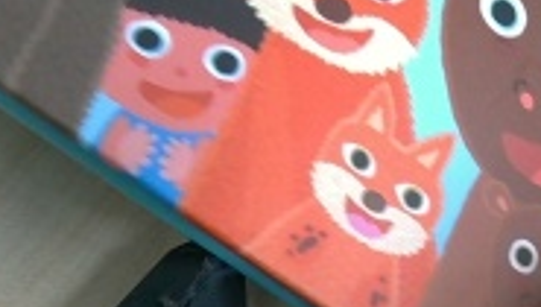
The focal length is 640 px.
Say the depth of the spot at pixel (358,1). 3.3 inches
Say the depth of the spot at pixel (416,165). 3.2 inches
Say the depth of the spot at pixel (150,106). 2.9 inches
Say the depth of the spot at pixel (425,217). 3.2 inches
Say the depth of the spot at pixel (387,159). 3.2 inches
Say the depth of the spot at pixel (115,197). 4.6 inches
